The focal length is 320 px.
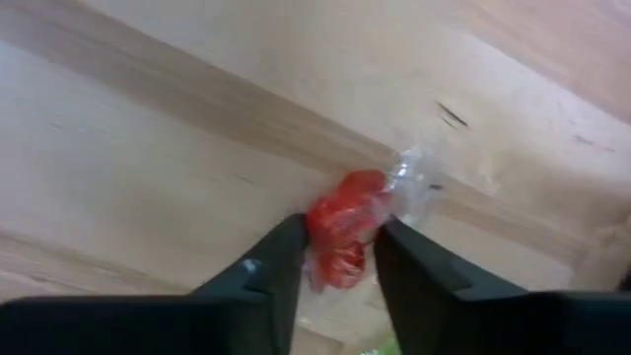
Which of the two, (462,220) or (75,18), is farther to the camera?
(462,220)

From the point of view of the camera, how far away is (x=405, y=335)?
0.082 meters

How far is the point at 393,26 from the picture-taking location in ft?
0.327

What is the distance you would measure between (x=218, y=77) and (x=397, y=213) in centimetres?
7.4

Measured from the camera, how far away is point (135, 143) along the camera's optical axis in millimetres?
100

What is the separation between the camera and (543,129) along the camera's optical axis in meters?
0.111

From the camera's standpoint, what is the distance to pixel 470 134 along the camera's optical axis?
0.109 meters

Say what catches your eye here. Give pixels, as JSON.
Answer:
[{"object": "red clear-wrapped candy", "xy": [345, 235]}]

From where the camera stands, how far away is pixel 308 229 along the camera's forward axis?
0.343ft

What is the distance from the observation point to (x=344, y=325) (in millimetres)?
119

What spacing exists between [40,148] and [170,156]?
0.039 meters

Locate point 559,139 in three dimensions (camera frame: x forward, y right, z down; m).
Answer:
(0.112, 0.086, -0.013)

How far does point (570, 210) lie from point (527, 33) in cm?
6.6

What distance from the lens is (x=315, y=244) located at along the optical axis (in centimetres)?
10.6

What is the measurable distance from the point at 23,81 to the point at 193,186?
0.057 metres

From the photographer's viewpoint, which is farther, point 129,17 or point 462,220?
point 462,220

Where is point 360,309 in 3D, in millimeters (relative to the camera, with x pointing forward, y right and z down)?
(119, 17, 49)
